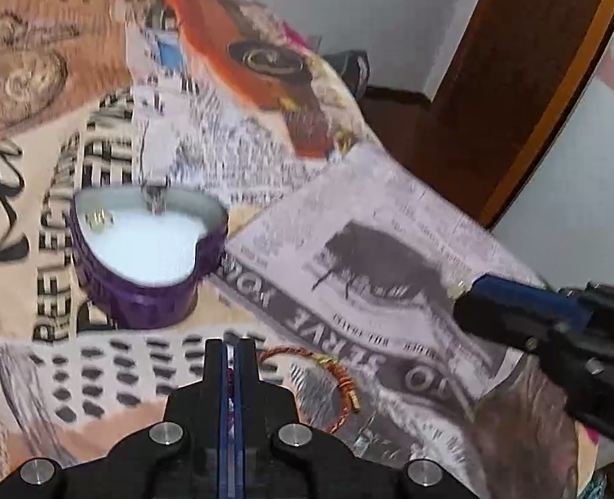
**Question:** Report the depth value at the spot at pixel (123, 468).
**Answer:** It's 6.6 centimetres away.

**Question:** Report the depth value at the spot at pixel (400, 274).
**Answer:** It's 30.8 centimetres away.

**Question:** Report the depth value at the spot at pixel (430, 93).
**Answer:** It's 224.3 centimetres away.

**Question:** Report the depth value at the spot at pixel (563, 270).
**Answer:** It's 111.5 centimetres away.

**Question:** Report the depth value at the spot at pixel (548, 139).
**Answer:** It's 109.5 centimetres away.

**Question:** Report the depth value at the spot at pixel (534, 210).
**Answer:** It's 120.5 centimetres away.

